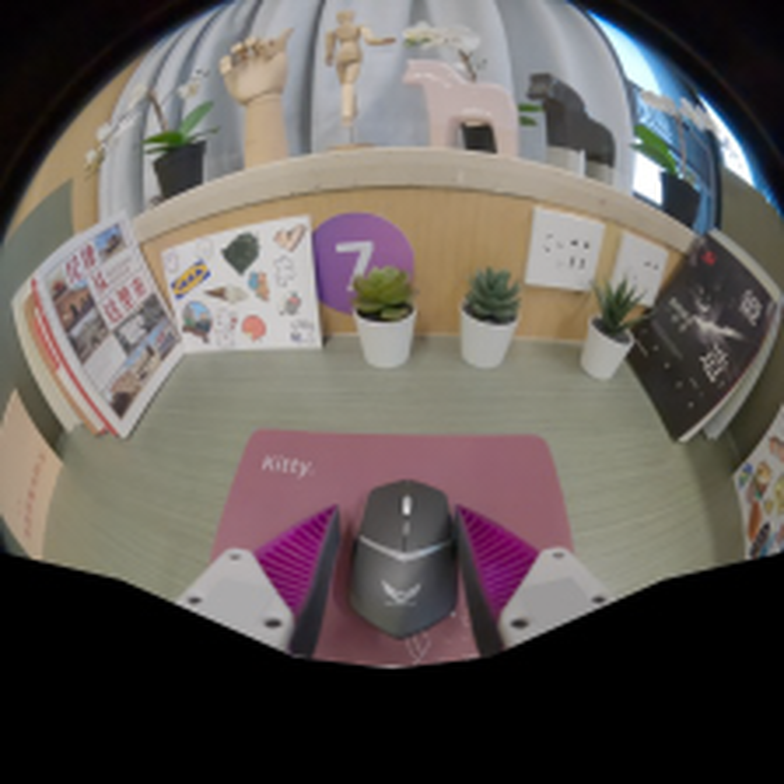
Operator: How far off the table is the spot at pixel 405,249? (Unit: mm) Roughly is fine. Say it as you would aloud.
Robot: one hundred six millimetres
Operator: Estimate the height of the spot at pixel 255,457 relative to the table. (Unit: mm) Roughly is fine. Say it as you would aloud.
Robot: zero millimetres
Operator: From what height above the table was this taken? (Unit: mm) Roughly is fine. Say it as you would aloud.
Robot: two hundred seven millimetres
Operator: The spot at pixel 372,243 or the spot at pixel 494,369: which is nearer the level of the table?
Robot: the spot at pixel 494,369
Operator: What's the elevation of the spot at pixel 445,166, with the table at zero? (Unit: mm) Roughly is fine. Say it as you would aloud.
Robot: one hundred ninety-five millimetres
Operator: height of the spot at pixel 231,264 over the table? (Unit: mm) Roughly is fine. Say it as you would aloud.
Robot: one hundred nine millimetres
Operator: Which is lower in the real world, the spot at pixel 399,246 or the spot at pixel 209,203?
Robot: the spot at pixel 399,246
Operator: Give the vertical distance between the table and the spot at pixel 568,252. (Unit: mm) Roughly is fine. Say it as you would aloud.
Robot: one hundred twenty-one millimetres
